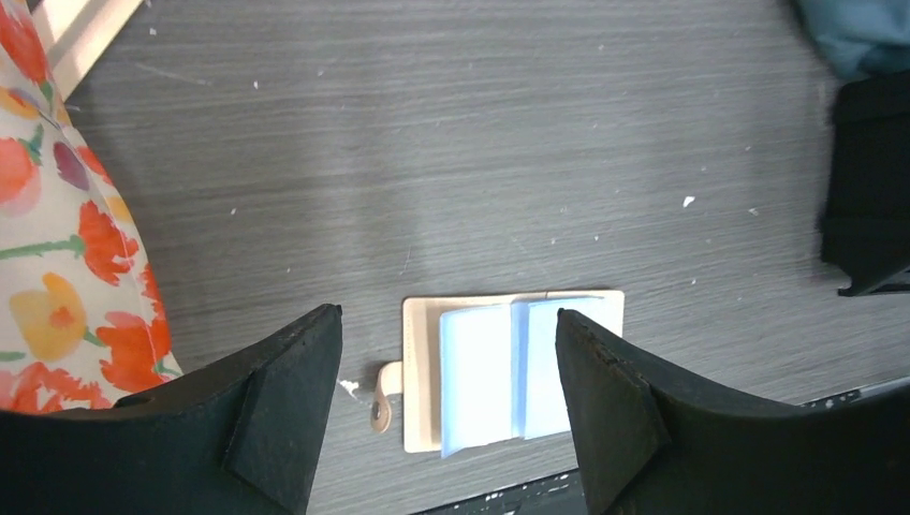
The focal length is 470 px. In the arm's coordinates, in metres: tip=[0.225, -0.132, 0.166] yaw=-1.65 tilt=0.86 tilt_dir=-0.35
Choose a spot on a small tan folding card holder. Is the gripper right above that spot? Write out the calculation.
Small tan folding card holder: pixel (409, 376)
Where the gripper would land: (381, 276)
Gap right in the picture ≈ 0.017 m
Gap up in the picture ≈ -0.066 m
Picture right, in the arm's axes = (cos(yaw), sin(yaw)) = (cos(-1.65), sin(-1.65)) = (-0.079, -0.997)
Picture up, in the arm's axes = (-sin(yaw), cos(yaw)) = (0.997, -0.079)
Move = gap right × picture right + gap up × picture up = 0.017 × (-0.079, -0.997) + (-0.066) × (0.997, -0.079) = (-0.067, -0.012) m
Target = tip + move = (0.225, -0.132) + (-0.067, -0.012) = (0.158, -0.144) m
Length of the move = √((-0.067)² + (-0.012)²) = 0.068 m
Lined up (within 0.02 m)? 0.068 ≥ 0.02, so no
